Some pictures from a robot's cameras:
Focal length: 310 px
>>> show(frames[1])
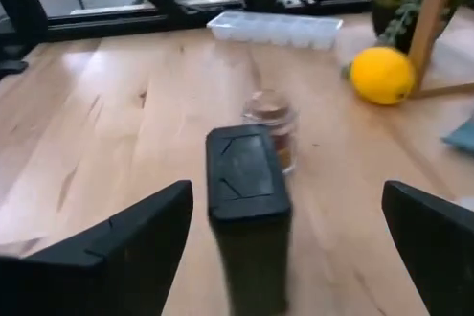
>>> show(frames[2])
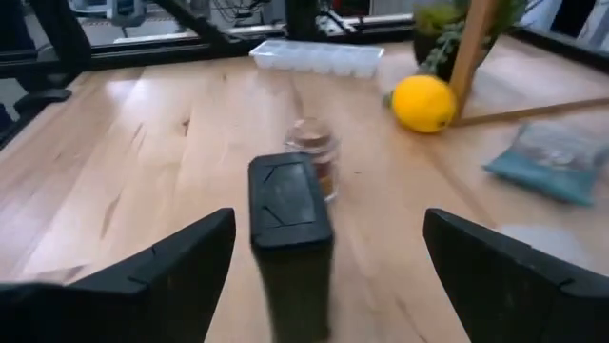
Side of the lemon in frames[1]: right.
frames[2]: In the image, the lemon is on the right.
